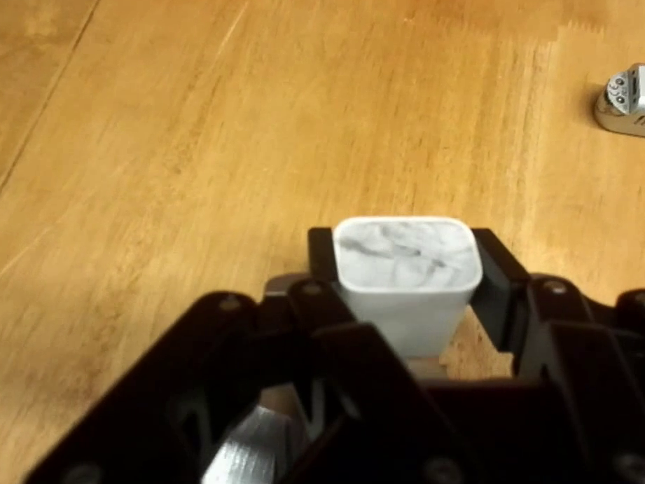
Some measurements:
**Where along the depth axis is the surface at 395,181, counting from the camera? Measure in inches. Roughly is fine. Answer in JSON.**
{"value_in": 9}

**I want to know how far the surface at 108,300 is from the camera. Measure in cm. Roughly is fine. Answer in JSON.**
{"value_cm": 21}

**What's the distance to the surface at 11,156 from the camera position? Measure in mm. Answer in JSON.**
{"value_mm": 231}

